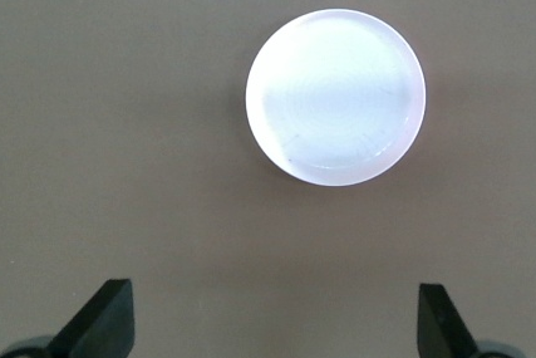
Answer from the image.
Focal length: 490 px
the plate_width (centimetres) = 18.5
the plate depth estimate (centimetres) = 51.8
